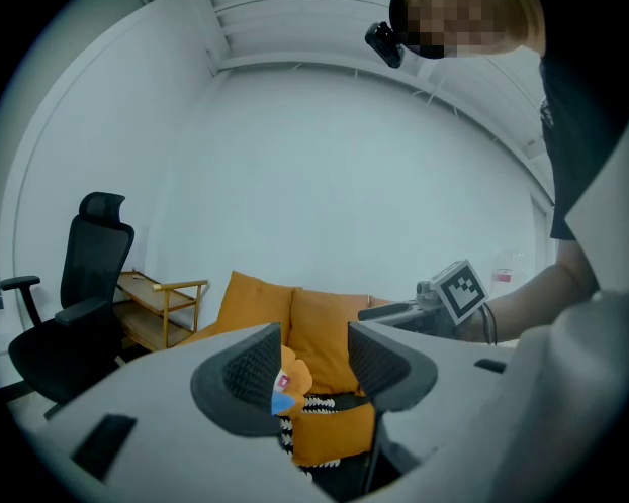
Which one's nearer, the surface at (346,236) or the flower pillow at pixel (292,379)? The flower pillow at pixel (292,379).
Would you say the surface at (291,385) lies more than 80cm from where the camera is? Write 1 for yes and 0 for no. 0
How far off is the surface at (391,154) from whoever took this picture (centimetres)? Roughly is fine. 86cm.
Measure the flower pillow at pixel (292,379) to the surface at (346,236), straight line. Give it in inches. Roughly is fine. 28in.
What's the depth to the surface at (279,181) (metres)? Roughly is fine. 0.84m.
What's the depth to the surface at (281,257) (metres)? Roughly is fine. 0.82m.
